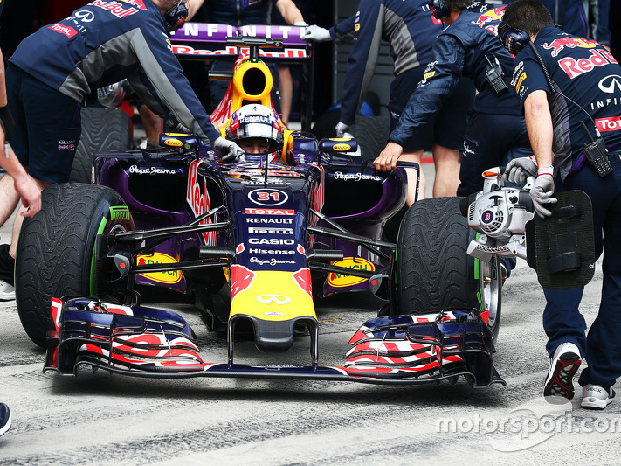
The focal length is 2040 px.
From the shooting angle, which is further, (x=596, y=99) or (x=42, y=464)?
(x=596, y=99)

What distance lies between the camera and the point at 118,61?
12343 millimetres

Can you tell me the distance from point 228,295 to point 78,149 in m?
5.51

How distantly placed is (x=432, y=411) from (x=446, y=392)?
2.08ft

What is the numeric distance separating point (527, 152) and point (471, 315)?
12.2ft

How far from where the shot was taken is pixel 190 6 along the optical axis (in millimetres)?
18242

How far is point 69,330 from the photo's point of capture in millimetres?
8860

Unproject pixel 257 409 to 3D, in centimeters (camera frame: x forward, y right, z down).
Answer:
(871, -23, 75)

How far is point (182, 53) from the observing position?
15.9 metres

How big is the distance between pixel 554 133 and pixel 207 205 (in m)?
2.95

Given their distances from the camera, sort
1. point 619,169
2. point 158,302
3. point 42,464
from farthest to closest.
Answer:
point 158,302
point 619,169
point 42,464

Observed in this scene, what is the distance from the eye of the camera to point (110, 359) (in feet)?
29.0

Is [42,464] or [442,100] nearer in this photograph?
[42,464]

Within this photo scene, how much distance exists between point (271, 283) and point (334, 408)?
858 millimetres

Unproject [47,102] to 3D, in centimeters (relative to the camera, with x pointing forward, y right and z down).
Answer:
(1219, -157, -78)

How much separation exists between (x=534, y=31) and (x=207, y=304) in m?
2.88

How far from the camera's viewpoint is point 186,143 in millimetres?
12440

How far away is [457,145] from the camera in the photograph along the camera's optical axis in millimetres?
15118

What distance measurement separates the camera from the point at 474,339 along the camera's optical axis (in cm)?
899

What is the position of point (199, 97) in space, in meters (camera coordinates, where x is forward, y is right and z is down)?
(21.12, -1.15, -1.40)

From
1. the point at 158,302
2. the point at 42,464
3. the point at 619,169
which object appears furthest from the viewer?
the point at 158,302

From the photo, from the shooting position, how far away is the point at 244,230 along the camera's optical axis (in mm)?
9967

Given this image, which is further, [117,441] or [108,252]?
[108,252]
